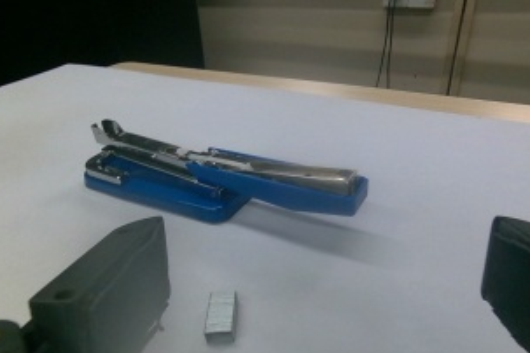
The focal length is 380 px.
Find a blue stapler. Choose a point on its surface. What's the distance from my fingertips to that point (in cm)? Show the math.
Where the fingertips would meet: pixel (321, 231), depth ≈ 11.2 cm
Blue stapler: pixel (198, 184), depth ≈ 24.6 cm
Forward = object depth - fingertip depth = 24.6 - 11.2 = 13.4 cm
Right of the fingertips ≈ -6.9 cm
Down from the fingertips ≈ -2.2 cm
Straight-line distance = sqrt(forward^2 + right^2 + down^2) = sqrt(13.4^2 + (-6.9)^2 + (-2.2)^2) = 15.2 cm
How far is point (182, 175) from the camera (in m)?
0.252
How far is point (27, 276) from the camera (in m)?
0.213
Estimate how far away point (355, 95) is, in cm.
46.6
